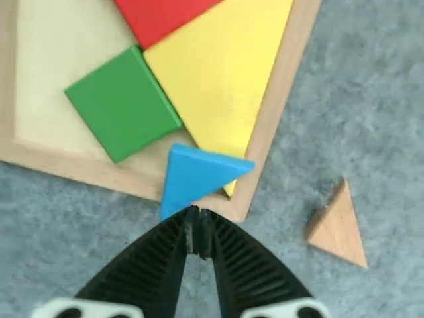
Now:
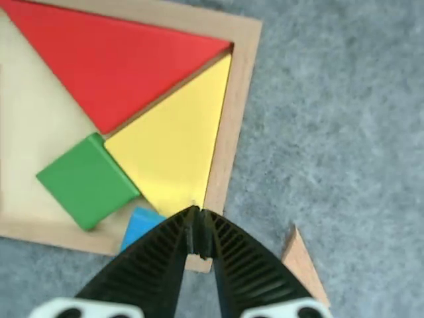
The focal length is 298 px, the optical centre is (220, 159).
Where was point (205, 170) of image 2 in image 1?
[255, 104]
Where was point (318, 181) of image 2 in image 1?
[376, 128]
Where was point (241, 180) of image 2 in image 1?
[290, 121]
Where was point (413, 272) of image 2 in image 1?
out of view
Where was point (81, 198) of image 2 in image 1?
[112, 125]
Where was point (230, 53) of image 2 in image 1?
out of view
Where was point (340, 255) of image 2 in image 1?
[385, 213]
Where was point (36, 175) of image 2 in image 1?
[64, 92]
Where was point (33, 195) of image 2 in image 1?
[55, 119]
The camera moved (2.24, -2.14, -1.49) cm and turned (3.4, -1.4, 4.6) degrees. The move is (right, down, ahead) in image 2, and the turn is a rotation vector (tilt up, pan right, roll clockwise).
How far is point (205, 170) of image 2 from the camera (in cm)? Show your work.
Match in image 1: (255, 104)
Lens distortion: small
Without the rotation = (255, 104) rotated by (-3.4, 1.4, -4.6) degrees = (258, 119)
Parallax in x = 258 - 205 = 53 px
Pixels from centre = 258 - 220 = 38 px
Depth = (focal length * move right - pixels from centre * move ahead) / parallax = (298 * 2.24 - 38 * (-1.49)) / 53 = (667.52 - (-56.62)) / 53 = 724.14 / 53 = 13.7 cm
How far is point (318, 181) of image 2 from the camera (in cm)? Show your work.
Match in image 1: (376, 128)
Lens distortion: small
Without the rotation = (376, 128) rotated by (-3.4, 1.4, -4.6) degrees = (382, 133)
Parallax in x = 382 - 318 = 64 px
Pixels from centre = 382 - 220 = 162 px
Depth = (focal length * move right - pixels from centre * move ahead) / parallax = (298 * 2.24 - 162 * (-1.49)) / 64 = (667.52 - (-241.38)) / 64 = 908.9 / 64 = 14.2 cm
